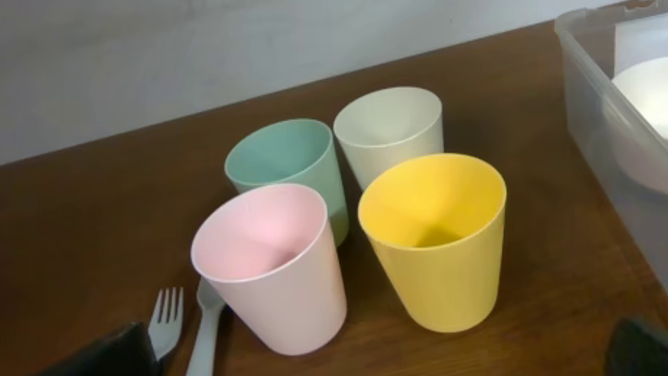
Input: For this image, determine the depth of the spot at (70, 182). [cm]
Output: 58.9 cm
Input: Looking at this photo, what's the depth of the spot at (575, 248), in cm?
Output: 29.3 cm
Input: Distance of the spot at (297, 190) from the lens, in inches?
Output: 11.3 in
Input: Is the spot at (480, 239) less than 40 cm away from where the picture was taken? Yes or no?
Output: Yes
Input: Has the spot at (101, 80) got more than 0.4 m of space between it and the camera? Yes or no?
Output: Yes
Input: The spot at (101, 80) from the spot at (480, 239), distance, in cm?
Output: 57.3 cm
